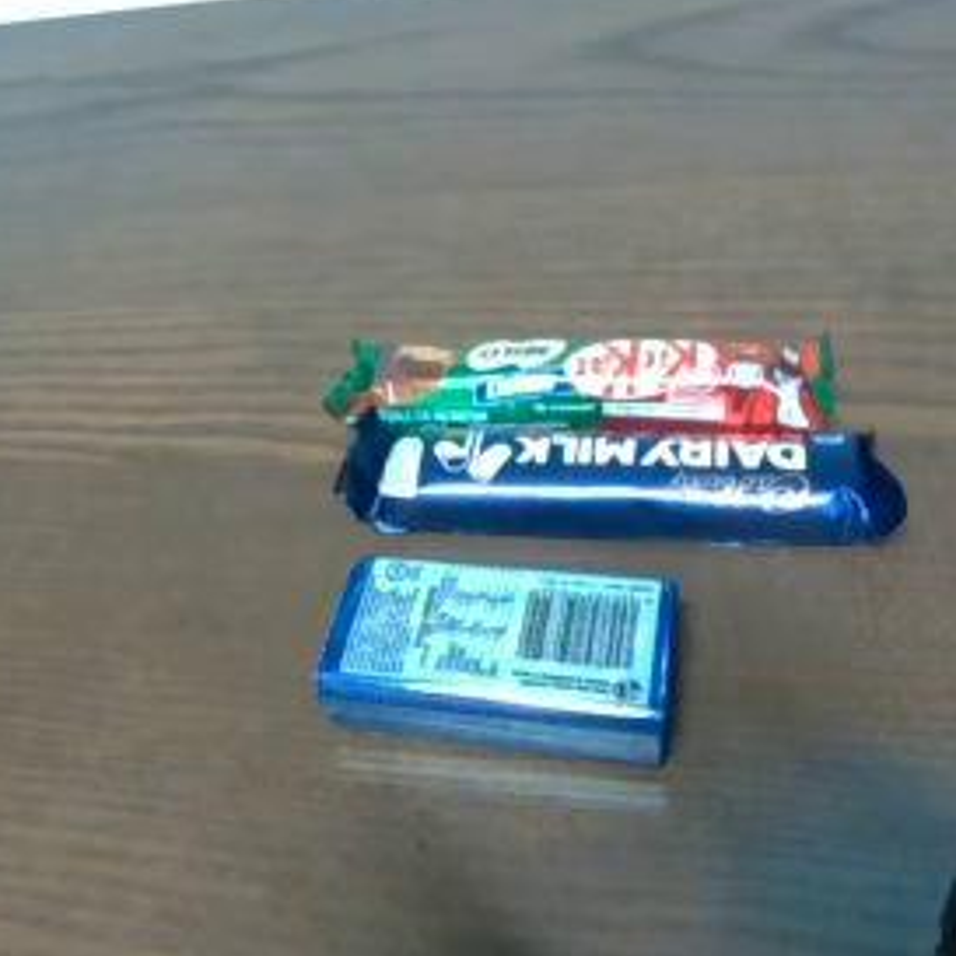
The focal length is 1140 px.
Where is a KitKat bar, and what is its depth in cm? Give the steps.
Pixel: (618, 386)
Edge pixels: (337, 385), (831, 385)
Span in the image = 831 - 337 = 494 px
Actual span ≈ 13.7 cm
Depth = focal length × actual span / span in the image = 1140 × 13.7 / 494 = 31.6 cm
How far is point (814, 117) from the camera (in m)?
0.42
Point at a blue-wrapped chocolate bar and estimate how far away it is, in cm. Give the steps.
Pixel: (523, 481)
Edge pixels: (341, 471), (901, 495)
Span in the image = √((901 - 341)² + (495 - 471)²) = 561 px
Actual span ≈ 14.1 cm
Depth = focal length × actual span / span in the image = 1140 × 14.1 / 561 = 28.7 cm
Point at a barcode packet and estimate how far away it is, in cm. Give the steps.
Pixel: (516, 656)
Edge pixels: (327, 639), (668, 673)
Span in the image = √((668 - 327)² + (673 - 639)²) = 343 px
Actual span ≈ 7.6 cm
Depth = focal length × actual span / span in the image = 1140 × 7.6 / 343 = 25.3 cm
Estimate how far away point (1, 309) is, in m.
0.42
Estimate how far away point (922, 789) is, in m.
0.24
